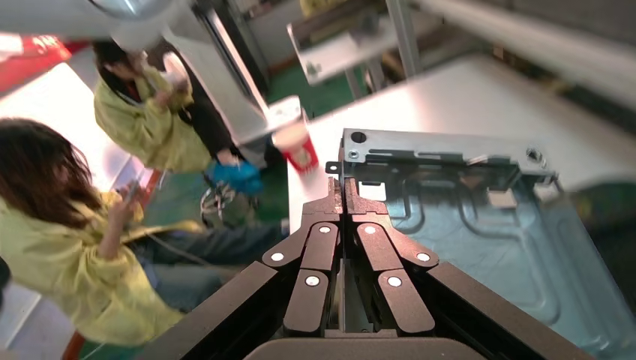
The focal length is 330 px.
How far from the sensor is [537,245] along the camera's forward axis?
16.8 cm

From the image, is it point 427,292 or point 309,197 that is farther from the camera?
point 309,197

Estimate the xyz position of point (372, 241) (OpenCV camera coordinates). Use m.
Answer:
(0.017, 0.019, 0.107)

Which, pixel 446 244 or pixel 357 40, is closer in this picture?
pixel 446 244

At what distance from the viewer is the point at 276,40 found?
10.771 ft

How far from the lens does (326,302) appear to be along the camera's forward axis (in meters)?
0.082

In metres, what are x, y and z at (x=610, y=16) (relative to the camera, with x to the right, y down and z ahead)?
(0.268, -0.154, 0.301)

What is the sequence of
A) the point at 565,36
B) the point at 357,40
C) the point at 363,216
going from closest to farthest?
the point at 363,216 < the point at 565,36 < the point at 357,40

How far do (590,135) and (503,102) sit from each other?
0.175 metres

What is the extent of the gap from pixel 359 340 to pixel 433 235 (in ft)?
0.389

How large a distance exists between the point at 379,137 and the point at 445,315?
10.6 centimetres

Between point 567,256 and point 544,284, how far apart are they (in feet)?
0.063

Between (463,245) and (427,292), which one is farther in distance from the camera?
(463,245)

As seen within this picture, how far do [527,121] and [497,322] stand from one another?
2.000 feet

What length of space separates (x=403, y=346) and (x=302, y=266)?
0.125 feet

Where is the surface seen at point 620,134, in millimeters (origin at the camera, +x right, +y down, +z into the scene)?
(439, -72, 474)

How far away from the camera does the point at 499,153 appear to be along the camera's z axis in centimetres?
17.6

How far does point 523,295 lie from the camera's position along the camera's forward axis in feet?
0.516

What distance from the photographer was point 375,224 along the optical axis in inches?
4.66

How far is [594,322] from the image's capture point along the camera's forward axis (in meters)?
0.145

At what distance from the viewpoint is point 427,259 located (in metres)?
0.098

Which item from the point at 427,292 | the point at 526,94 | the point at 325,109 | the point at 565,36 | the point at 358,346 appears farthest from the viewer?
the point at 325,109

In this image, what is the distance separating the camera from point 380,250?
103 mm
